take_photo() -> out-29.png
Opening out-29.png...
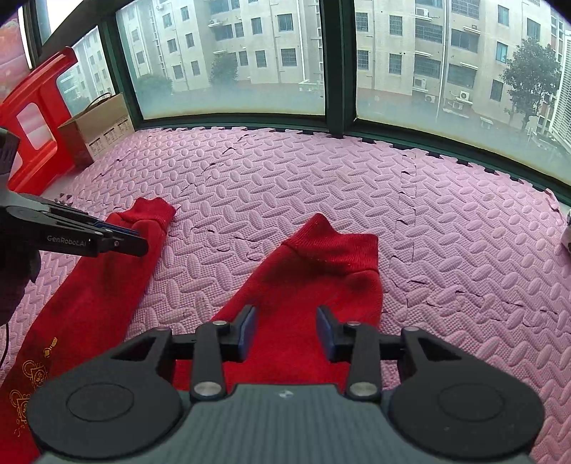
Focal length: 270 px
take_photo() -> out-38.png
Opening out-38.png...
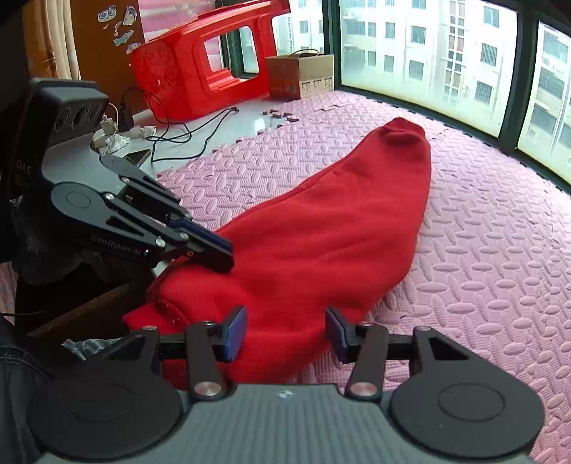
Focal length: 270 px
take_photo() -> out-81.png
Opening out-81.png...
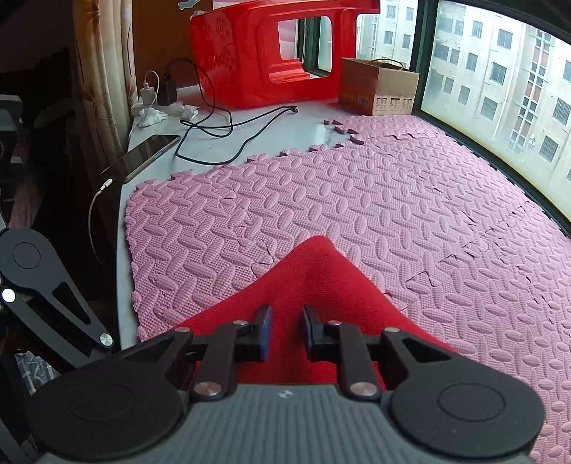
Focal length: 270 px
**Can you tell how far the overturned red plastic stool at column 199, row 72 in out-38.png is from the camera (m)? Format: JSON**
{"answer_m": 0.584}

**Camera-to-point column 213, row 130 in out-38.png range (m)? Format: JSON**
{"answer_m": 0.581}

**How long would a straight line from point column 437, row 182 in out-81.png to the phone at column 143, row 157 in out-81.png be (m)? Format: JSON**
{"answer_m": 0.504}

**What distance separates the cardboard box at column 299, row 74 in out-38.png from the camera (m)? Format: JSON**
{"answer_m": 0.657}

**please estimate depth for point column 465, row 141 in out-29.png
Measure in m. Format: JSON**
{"answer_m": 0.382}

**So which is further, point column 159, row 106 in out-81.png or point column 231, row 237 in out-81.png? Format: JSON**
{"answer": "point column 159, row 106 in out-81.png"}

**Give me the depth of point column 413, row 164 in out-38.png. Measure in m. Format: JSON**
{"answer_m": 0.336}

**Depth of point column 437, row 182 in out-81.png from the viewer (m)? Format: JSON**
{"answer_m": 0.378}

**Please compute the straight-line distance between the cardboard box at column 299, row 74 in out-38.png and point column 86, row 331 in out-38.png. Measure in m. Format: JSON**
{"answer_m": 0.807}

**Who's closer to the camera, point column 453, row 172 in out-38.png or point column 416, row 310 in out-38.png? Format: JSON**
{"answer": "point column 416, row 310 in out-38.png"}

